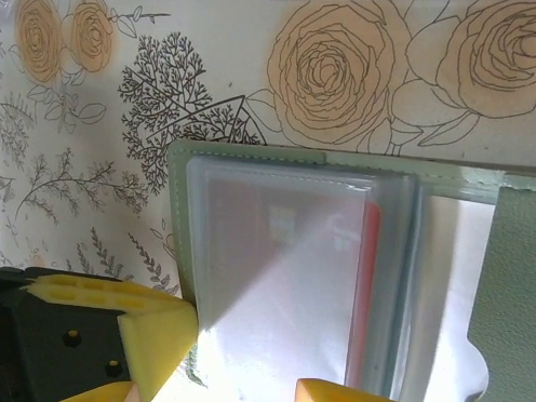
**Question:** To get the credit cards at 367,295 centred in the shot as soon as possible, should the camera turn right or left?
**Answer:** Right.

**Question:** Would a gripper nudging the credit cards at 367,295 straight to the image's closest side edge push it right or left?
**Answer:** Right.

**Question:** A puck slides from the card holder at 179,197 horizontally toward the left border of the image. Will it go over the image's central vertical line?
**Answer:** No.

